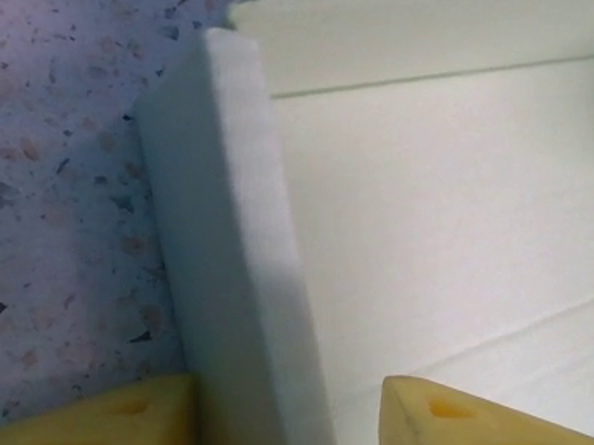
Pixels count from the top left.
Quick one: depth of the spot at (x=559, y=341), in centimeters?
14.9 cm.
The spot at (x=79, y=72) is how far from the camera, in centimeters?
9.3 cm.
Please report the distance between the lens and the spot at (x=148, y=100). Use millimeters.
90 mm.
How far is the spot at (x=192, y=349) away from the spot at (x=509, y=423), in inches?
1.8 in.
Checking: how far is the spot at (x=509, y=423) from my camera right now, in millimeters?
76 mm.
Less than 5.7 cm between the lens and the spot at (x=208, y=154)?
No.
